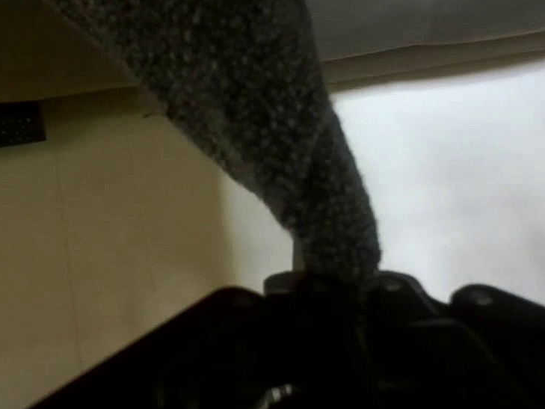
Query: How far away does the point at 104,339 sit from the point where this was shot?
Result: 520 mm
Query: The point at 0,377 or the point at 453,213: which one is nearer the camera?
Result: the point at 0,377
Query: From this vantage point, how far off is the point at 31,203?
Result: 563 mm
Query: Any idea how far the point at 319,5 is from the point at 173,227?
Result: 275 mm
Query: How far apart, point to point, are the point at 0,377 and the point at 1,266?
Result: 108 mm
